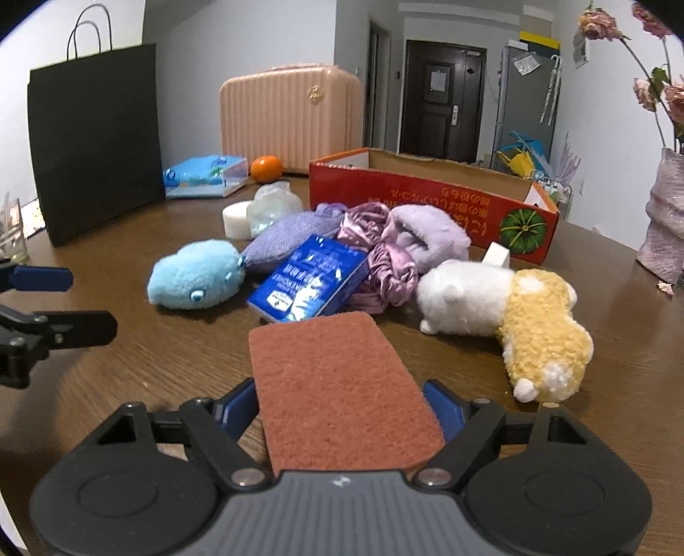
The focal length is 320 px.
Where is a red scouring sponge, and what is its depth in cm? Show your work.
Location: (342, 384)
Edge pixels: (259, 408), (417, 384)
Size in pixels = sqrt((417 - 259)^2 + (408 - 384)^2) = 160 px
True size: about 6.4 cm
Depth = focal length * true size / size in pixels = 320 * 6.4 / 160 = 12.8 cm
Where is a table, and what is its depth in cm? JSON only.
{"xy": [128, 363], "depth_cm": 18.5}
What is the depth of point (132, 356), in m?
0.191
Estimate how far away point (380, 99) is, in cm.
331.1
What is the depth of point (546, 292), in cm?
17.6
